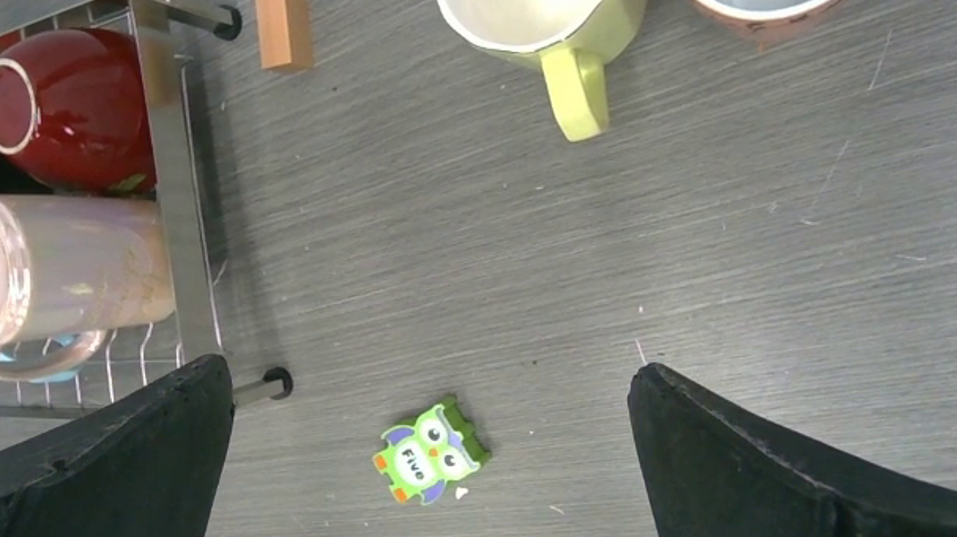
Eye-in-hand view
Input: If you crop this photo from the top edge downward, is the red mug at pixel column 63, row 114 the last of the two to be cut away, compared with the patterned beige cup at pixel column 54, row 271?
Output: No.
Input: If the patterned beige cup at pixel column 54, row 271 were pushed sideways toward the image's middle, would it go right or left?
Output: Right.
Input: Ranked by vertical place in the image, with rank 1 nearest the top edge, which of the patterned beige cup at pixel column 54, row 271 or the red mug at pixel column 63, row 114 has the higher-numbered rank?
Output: The patterned beige cup.
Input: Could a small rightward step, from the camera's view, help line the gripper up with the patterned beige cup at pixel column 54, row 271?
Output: No.
